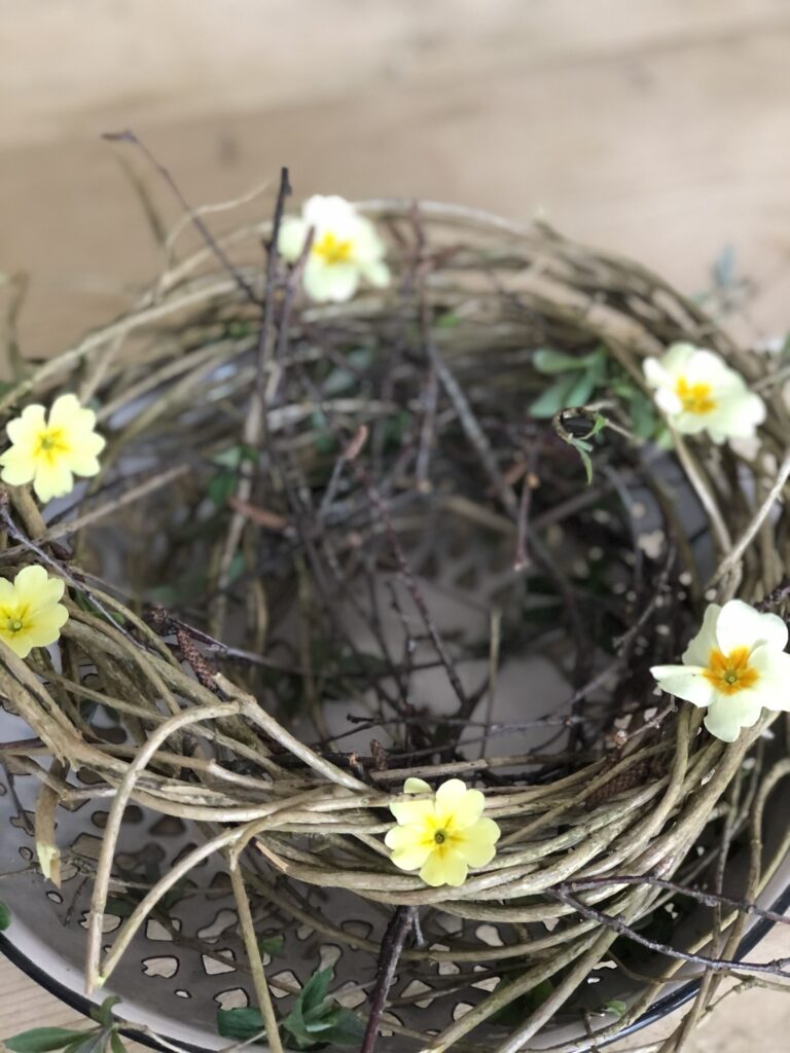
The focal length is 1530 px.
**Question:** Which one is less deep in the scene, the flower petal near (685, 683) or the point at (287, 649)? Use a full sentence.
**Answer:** Comparing the flower petal near (685, 683) and the point at (287, 649), the smaller distance from the camera belongs to the flower petal near (685, 683).

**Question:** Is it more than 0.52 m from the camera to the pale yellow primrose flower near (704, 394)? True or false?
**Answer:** false

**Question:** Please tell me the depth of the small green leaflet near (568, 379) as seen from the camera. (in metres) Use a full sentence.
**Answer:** The small green leaflet near (568, 379) lies at roughly 0.420 m from the camera.

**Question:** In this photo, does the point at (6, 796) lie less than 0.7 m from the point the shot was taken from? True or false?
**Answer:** true

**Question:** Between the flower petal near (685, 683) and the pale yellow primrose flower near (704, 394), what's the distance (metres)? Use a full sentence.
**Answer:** The flower petal near (685, 683) and the pale yellow primrose flower near (704, 394) are 0.095 m apart.

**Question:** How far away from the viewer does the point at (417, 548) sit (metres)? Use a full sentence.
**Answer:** The point at (417, 548) lies at roughly 0.469 m from the camera.

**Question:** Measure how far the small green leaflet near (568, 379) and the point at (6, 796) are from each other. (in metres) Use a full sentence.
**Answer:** Between the small green leaflet near (568, 379) and the point at (6, 796), the distance is 0.185 m.

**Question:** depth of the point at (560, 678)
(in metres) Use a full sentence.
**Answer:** The estimated depth of the point at (560, 678) from the camera is 0.435 m.

